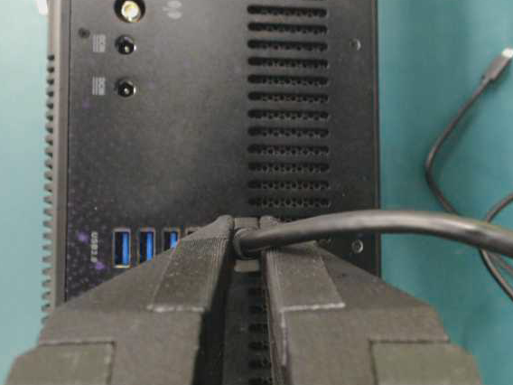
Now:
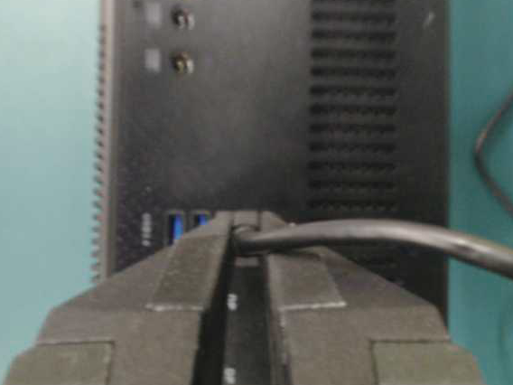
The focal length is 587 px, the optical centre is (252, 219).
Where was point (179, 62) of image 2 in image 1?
[125, 89]
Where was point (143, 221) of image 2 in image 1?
[90, 239]
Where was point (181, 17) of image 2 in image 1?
[125, 47]
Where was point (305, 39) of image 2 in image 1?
[243, 66]
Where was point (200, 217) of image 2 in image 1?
[146, 234]
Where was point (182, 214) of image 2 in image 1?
[129, 231]
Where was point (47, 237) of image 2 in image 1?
[11, 256]
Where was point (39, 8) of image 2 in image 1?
[1, 34]
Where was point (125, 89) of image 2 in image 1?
[73, 114]
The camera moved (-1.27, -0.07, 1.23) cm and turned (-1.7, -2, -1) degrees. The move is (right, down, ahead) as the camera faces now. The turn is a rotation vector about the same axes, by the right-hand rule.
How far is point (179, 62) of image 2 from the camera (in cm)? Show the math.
Same point in image 1: (125, 89)
Lens distortion: small
With the camera's turn undone = (125, 89) rotated by (1.7, 2, 1) degrees = (148, 70)
Disparity in x = 148 - 179 = -31 px
Pixels from centre = 148 - 252 = -104 px
Depth = (focal length × move right - pixels from centre × move ahead) / disparity = (587 × (-1.27) - (-104) × 1.23) / (-31) = (-745.49 - (-127.92)) / (-31) = -617.57 / (-31) = 19.9 cm
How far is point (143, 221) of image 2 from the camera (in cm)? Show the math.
Same point in image 1: (90, 239)
Lens distortion: small
With the camera's turn undone = (90, 239) rotated by (1.7, 2, 1) degrees = (112, 219)
Disparity in x = 112 - 143 = -31 px
Pixels from centre = 112 - 252 = -140 px
Depth = (focal length × move right - pixels from centre × move ahead) / disparity = (587 × (-1.27) - (-140) × 1.23) / (-31) = (-745.49 - (-172.2)) / (-31) = -573.29 / (-31) = 18.5 cm
